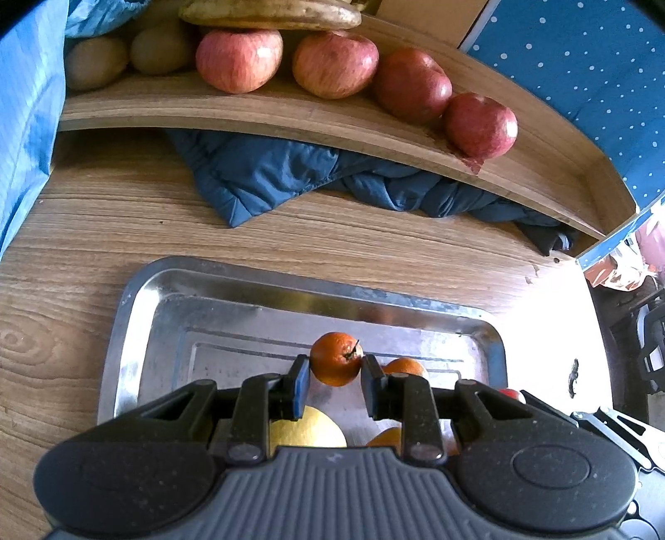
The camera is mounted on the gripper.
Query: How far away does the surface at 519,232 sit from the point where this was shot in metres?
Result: Looks like 0.332 m.
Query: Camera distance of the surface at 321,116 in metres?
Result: About 0.206 m from the camera.
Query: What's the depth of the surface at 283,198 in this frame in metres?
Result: I'd say 0.233 m.
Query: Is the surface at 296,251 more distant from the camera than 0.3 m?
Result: nope
